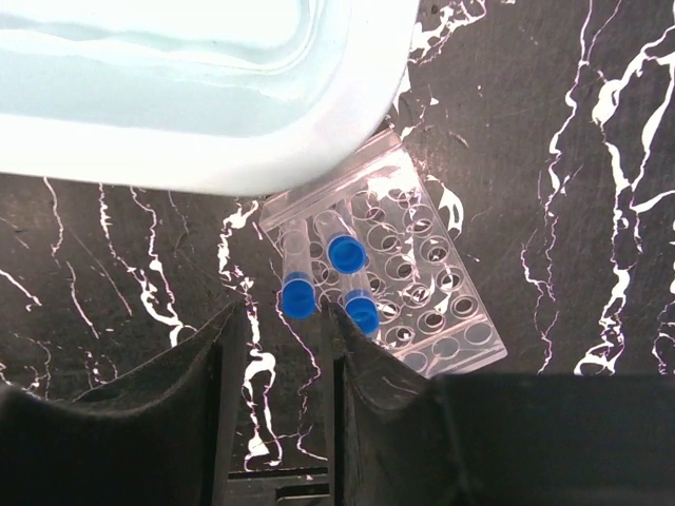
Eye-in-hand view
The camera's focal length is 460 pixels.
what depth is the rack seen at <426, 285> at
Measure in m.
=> 0.270 m or so.
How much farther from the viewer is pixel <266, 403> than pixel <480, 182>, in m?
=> Around 0.058 m deeper.
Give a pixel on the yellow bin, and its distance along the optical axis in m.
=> The camera can't see the yellow bin from here.
